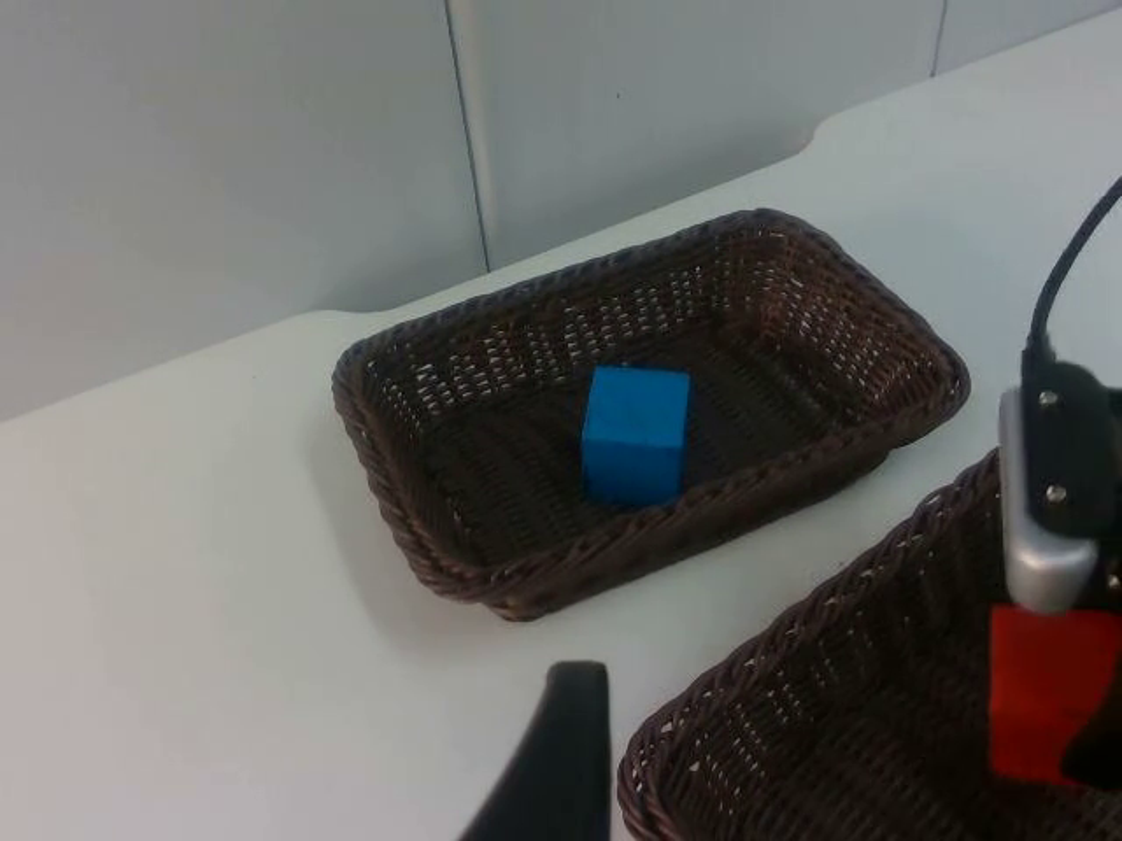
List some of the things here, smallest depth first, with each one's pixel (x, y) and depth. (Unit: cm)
- brown wicker basket: [859, 713], 47.2 cm
- blue cube: [633, 433], 52.1 cm
- brown wicker basket: [463, 421], 60.5 cm

